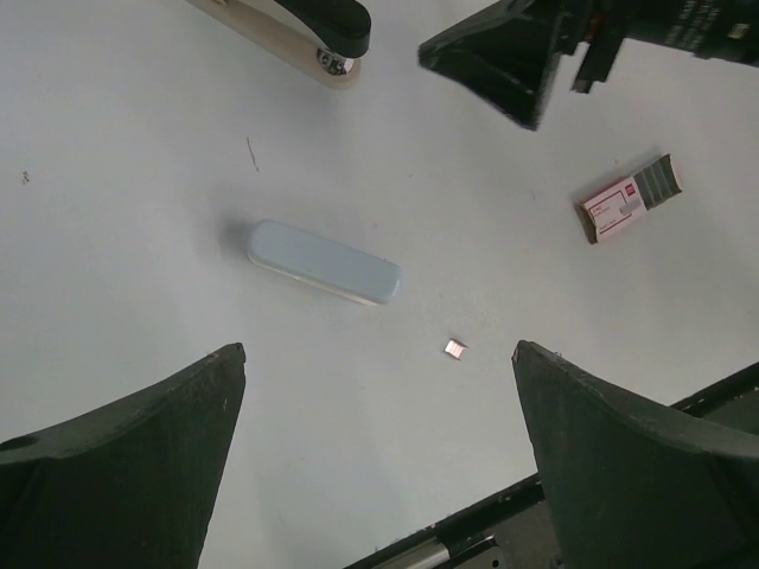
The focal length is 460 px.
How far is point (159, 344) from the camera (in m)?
0.307
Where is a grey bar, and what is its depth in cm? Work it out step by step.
Pixel: (323, 262)
Edges: (248, 236), (396, 289)
Size in the image = sqrt((396 - 248)^2 + (289 - 236)^2) = 157 px
True size: about 10.1 cm
Depth = focal length * true size / size in the image = 460 * 10.1 / 157 = 29.6 cm
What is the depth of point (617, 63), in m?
0.442
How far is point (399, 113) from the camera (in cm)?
36.7
